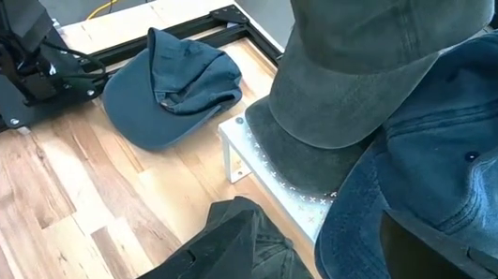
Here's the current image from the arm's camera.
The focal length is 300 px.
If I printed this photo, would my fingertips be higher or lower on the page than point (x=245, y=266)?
In the photo, the fingertips appear higher than point (x=245, y=266).
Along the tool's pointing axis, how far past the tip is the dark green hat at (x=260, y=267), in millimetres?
Close to 206 mm.
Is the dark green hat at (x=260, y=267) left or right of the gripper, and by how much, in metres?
It's 0.052 m to the left.
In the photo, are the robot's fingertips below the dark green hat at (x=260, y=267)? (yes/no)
No.
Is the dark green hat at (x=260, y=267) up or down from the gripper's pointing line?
You'd move down.
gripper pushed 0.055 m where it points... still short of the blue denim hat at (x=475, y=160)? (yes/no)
Yes.
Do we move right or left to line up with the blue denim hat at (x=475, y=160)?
Right!
